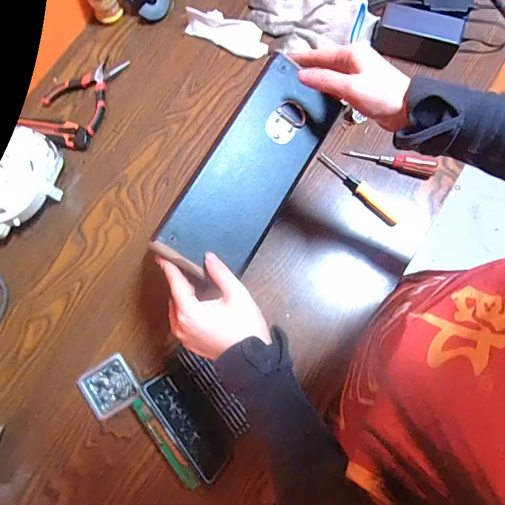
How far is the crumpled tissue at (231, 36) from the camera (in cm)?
60.4
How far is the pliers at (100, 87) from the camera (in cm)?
59.9
